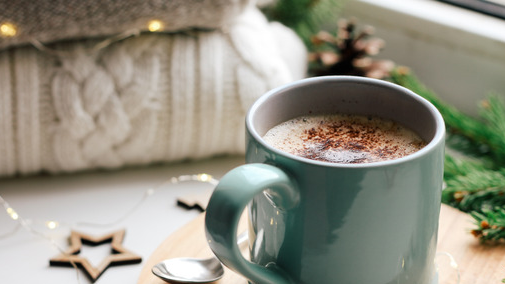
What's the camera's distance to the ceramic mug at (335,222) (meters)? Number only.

0.429

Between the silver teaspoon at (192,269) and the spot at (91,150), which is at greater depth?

spot at (91,150)

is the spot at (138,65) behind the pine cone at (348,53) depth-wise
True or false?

false

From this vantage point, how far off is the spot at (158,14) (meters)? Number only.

0.554

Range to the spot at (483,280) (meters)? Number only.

0.498

